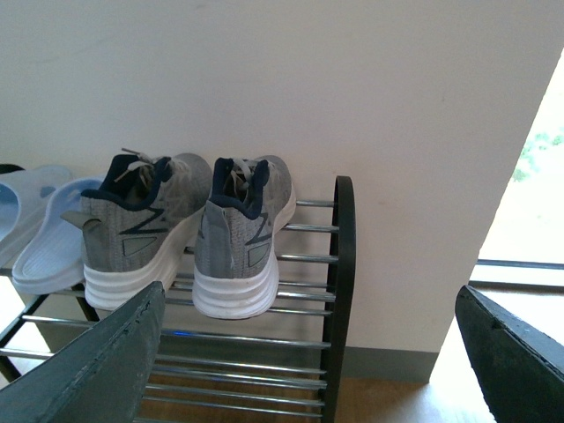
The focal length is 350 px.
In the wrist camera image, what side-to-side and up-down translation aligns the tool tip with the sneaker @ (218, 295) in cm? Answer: The sideways and vertical offset from the gripper's axis to the sneaker @ (218, 295) is 6.8 centimetres left and 15.8 centimetres down.
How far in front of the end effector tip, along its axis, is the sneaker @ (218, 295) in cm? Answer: The axial distance from the jaws to the sneaker @ (218, 295) is 17.0 centimetres.
